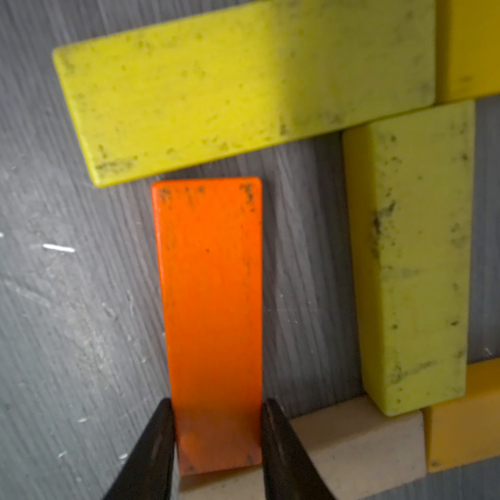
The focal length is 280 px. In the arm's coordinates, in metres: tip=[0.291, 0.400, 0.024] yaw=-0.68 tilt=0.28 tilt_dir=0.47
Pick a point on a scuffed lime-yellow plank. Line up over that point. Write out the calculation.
Scuffed lime-yellow plank: pixel (245, 86)
Where the gripper would land: (226, 411)
Gap right in the picture ≈ 0.003 m
Gap up in the picture ≈ 0.092 m
Picture right, in the arm's axes = (cos(yaw), sin(yaw)) = (cos(-0.68), sin(-0.68)) = (0.778, -0.629)
Picture up, in the arm's axes = (-sin(yaw), cos(yaw)) = (0.629, 0.778)
Move = gap right * picture right + gap up * picture up = 0.003 * (0.778, -0.629) + 0.092 * (0.629, 0.778) = (0.060, 0.070) m
Target = tip + move = (0.291, 0.400) + (0.060, 0.070) = (0.351, 0.470) m
Distance to move = sqrt(0.060^2 + 0.070^2) = 0.092 m
Lined up to begin with (within 0.02 m)? 0.092 >= 0.02, so no
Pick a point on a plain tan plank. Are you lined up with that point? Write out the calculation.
Plain tan plank: pixel (356, 441)
Where the gripper would land: (226, 411)
Gap right in the picture ≈ 0.045 m
Gap up in the picture ≈ -0.009 m
Picture right, in the arm's axes = (cos(yaw), sin(yaw)) = (cos(-0.68), sin(-0.68)) = (0.778, -0.629)
Picture up, in the arm's axes = (-sin(yaw), cos(yaw)) = (0.629, 0.778)
Move = gap right * picture right + gap up * picture up = 0.045 * (0.778, -0.629) + (-0.009) * (0.629, 0.778) = (0.029, -0.035) m
Target = tip + move = (0.291, 0.400) + (0.029, -0.035) = (0.320, 0.365) m
Distance to move = sqrt(0.029^2 + (-0.035)^2) = 0.045 m
Lined up (within 0.02 m)? 0.045 >= 0.02, so no
